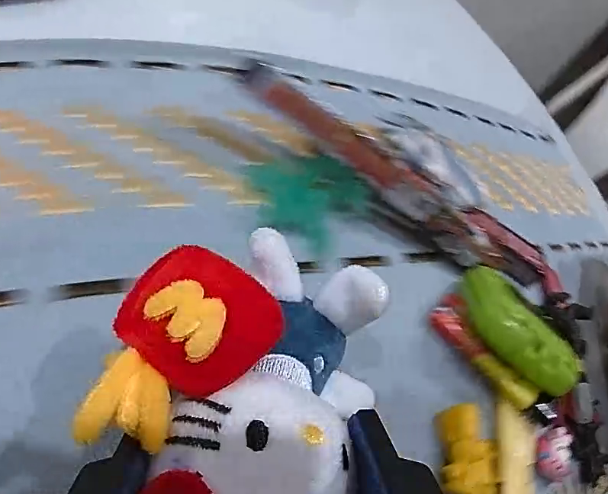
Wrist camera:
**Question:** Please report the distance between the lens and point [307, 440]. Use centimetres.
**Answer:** roughly 9.4 cm

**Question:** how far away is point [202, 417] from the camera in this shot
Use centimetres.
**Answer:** roughly 9.5 cm

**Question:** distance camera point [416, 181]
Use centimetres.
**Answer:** roughly 21.0 cm

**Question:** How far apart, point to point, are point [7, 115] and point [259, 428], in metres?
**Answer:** roughly 0.168 m

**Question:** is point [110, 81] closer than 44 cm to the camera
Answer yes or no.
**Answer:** yes

